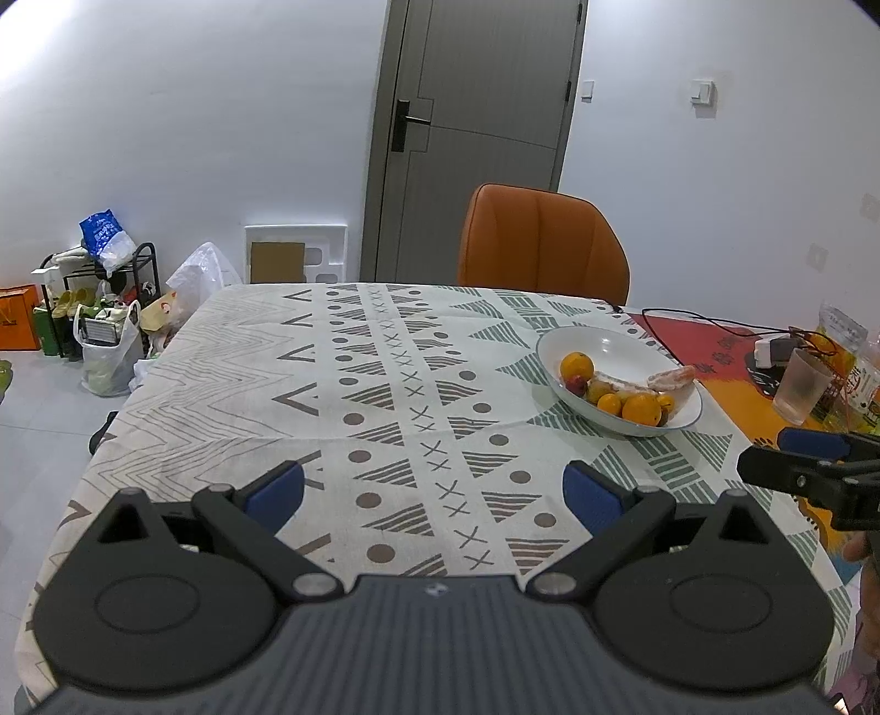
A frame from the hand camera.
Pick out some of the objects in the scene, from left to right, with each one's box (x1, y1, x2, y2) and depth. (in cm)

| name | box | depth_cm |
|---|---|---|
| black metal rack | [40, 242, 160, 358] | 146.5 |
| white plastic bag | [73, 301, 144, 397] | 126.9 |
| blue plastic package | [80, 210, 136, 274] | 127.1 |
| white plastic bag | [166, 242, 242, 328] | 142.9 |
| gray door | [362, 0, 584, 284] | 148.3 |
| brown leather chair | [458, 184, 629, 305] | 92.9 |
| white bowl | [537, 326, 702, 437] | 49.6 |
| orange fruit | [560, 352, 595, 383] | 44.0 |
| white light switch | [580, 80, 595, 102] | 142.5 |
| orange fruit | [597, 393, 623, 416] | 39.2 |
| orange fruit | [622, 393, 662, 426] | 36.9 |
| white light switch | [690, 80, 715, 106] | 82.6 |
| white power adapter | [754, 335, 805, 369] | 59.2 |

